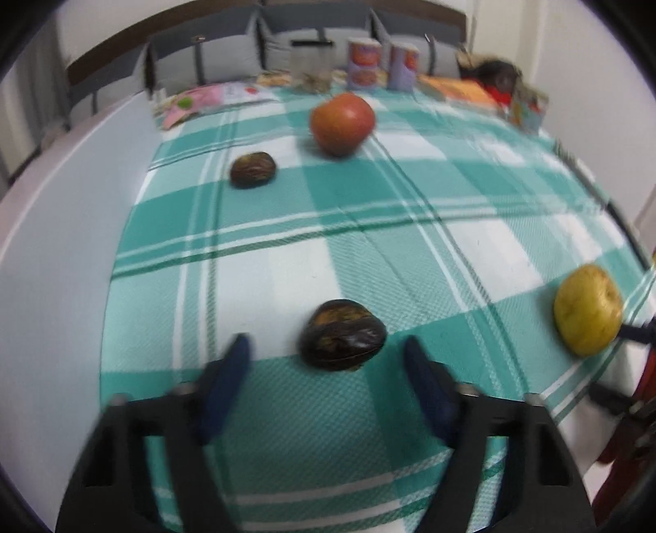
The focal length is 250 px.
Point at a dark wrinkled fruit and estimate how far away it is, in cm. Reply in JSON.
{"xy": [342, 334], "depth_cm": 10.4}
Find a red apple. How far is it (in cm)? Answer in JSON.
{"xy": [342, 122], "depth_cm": 19.8}
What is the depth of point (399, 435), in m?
0.099
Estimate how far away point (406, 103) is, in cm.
38.3
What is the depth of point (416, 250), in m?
0.166
